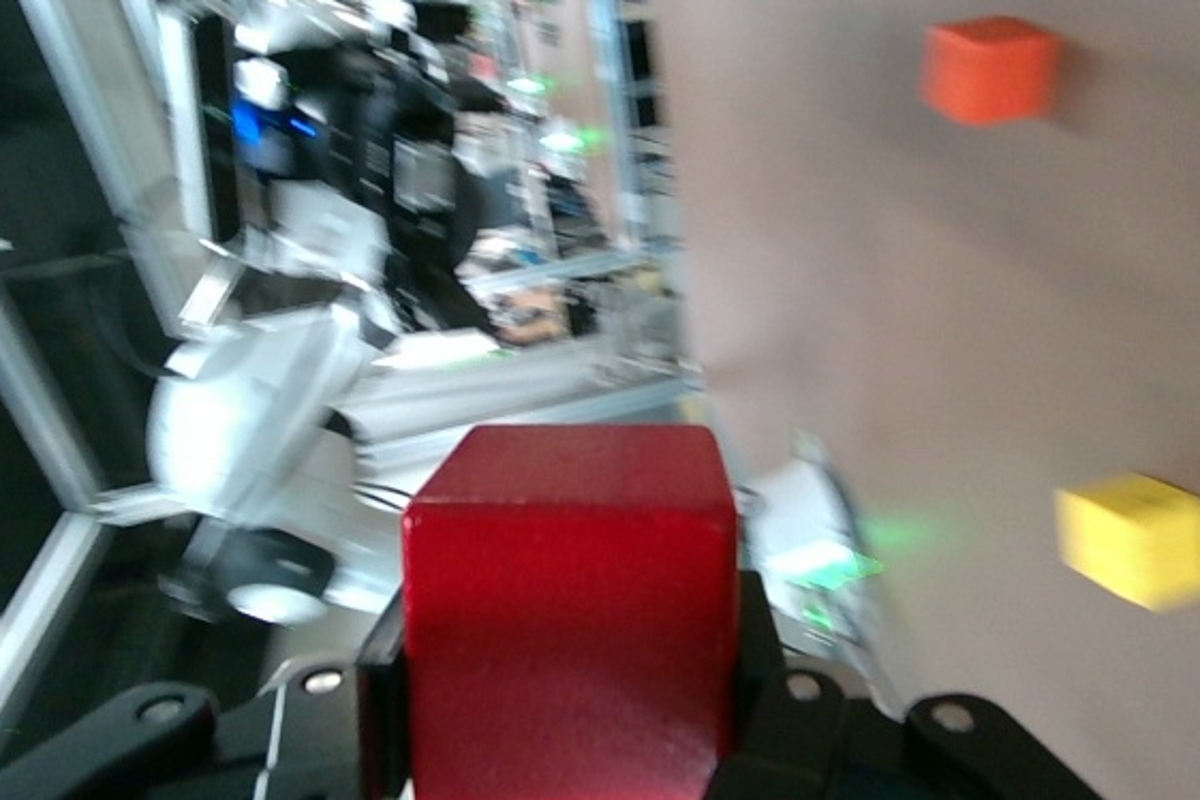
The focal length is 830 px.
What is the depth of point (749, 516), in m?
0.974
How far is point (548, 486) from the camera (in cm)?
13.2
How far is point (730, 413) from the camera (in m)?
1.422
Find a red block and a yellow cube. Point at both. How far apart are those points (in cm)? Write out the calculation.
Red block: pixel (570, 550), depth ≈ 12.3 cm
Yellow cube: pixel (1141, 535), depth ≈ 42.5 cm
Difference across the image ≈ 28.0 cm
Depth difference = 42.5 − 12.3 = 30.2 cm
Distance = √(difference across the image² + depth difference²) = √(28.0² + 30.2²) = 41.2 cm
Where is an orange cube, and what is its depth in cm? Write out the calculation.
Position in the image: (989, 65)
Opposite edges: (925, 71), (1055, 71)
Apparent size = 1055 − 925 = 130 px
Actual size ≈ 7.4 cm
Depth = focal length × actual size / apparent size = 830 × 7.4 / 130 = 47.2 cm
